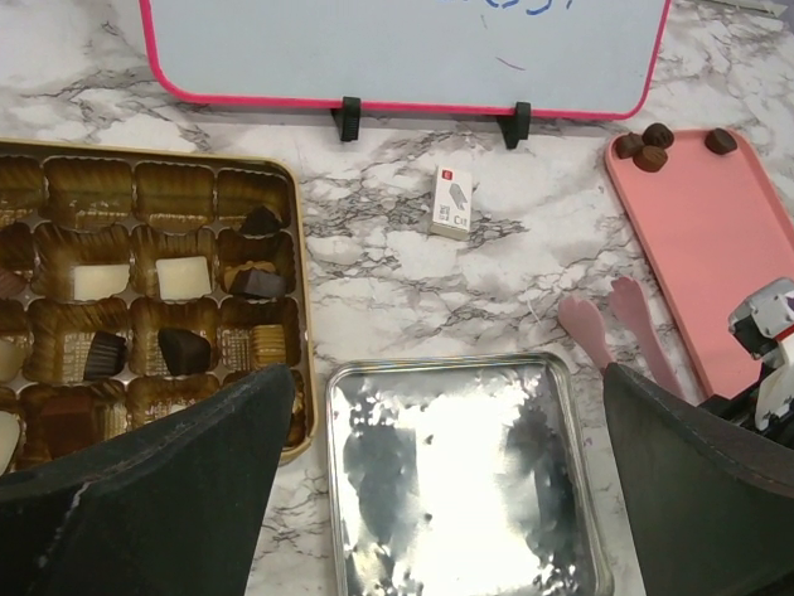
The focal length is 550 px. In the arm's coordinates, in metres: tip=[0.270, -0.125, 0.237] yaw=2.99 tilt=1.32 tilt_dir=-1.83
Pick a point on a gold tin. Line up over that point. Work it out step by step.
Gold tin: pixel (46, 206)
Going straight down, the gripper lands at: (323, 476)
Gap right in the picture ≈ -0.168 m
Gap up in the picture ≈ 0.128 m
Picture right, in the arm's axes = (cos(yaw), sin(yaw)) = (cos(2.99), sin(2.99)) = (-0.989, 0.151)
Picture up, in the arm's axes = (-sin(yaw), cos(yaw)) = (-0.151, -0.989)
Move = gap right × picture right + gap up × picture up = -0.168 × (-0.989, 0.151) + 0.128 × (-0.151, -0.989) = (0.147, -0.152) m
Goal = tip + move = (0.270, -0.125) + (0.147, -0.152) = (0.417, -0.277) m
Length of the move = √(0.147² + (-0.152)²) = 0.211 m
Lined up before the move (within 0.02 m)? 0.211 ≥ 0.02, so no
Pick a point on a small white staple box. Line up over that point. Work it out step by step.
Small white staple box: pixel (450, 214)
Going straight down, the gripper lands at: (323, 476)
Gap right in the picture ≈ 0.073 m
Gap up in the picture ≈ 0.196 m
Picture right, in the arm's axes = (cos(yaw), sin(yaw)) = (cos(2.99), sin(2.99)) = (-0.989, 0.151)
Picture up, in the arm's axes = (-sin(yaw), cos(yaw)) = (-0.151, -0.989)
Move = gap right × picture right + gap up × picture up = 0.073 × (-0.989, 0.151) + 0.196 × (-0.151, -0.989) = (-0.102, -0.183) m
Goal = tip + move = (0.270, -0.125) + (-0.102, -0.183) = (0.168, -0.308) m
Length of the move = √((-0.102)² + (-0.183)²) = 0.210 m
Lined up before the move (within 0.02 m)? 0.210 ≥ 0.02, so no
